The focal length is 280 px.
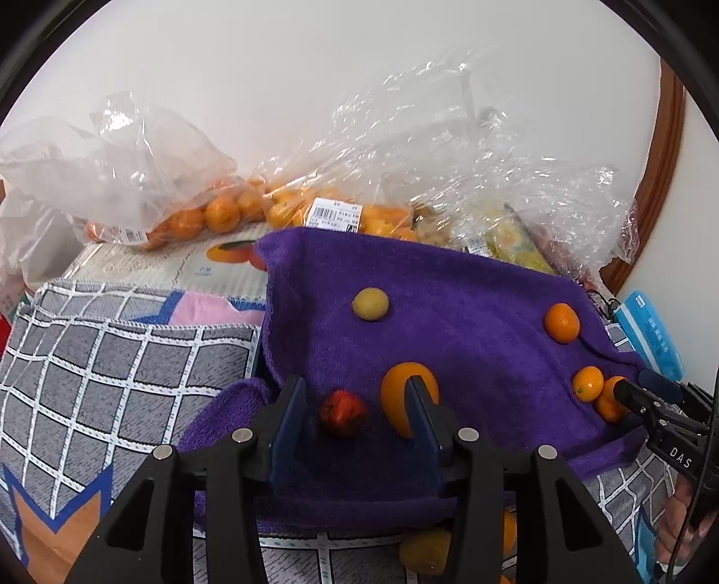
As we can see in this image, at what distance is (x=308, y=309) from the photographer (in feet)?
0.634

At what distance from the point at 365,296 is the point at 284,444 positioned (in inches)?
5.13

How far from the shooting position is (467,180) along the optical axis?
0.912 ft

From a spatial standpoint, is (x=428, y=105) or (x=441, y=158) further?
(x=441, y=158)

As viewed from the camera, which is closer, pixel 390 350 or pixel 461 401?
pixel 461 401

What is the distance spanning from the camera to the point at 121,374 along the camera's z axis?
13.0 cm

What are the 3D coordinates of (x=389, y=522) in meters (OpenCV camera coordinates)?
(0.014, 0.085, 0.087)

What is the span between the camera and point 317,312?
0.197 metres

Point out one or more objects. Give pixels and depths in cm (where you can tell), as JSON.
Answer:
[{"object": "elongated orange fruit", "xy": [401, 399]}, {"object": "small red fruit", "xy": [341, 413], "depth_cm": 12.7}]

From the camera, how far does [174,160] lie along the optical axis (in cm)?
17.2

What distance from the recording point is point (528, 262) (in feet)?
0.918

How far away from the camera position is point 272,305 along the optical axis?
142 millimetres

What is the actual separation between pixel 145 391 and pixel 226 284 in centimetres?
11.1

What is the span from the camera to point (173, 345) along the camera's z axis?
15.8 centimetres

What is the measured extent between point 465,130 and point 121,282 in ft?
1.326

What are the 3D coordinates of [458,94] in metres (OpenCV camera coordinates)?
(0.102, -0.215, 0.196)

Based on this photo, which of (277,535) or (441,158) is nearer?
(277,535)

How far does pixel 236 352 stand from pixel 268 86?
30.8 centimetres
